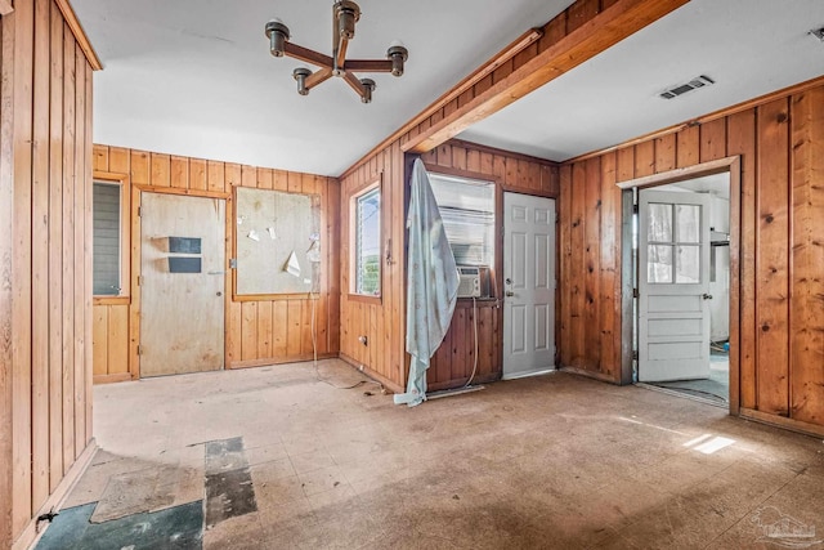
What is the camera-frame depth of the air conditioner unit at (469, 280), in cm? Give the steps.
Opposite edges: (469, 266), (469, 298)
Physical size parallel to the image plane ~ 32.3 cm
Size in the image = 298 - 266 = 32 px
Focal length ~ 380 px
Distance = focal length * physical size / size in the image = 380 * 32.3 / 32 = 383.6 cm
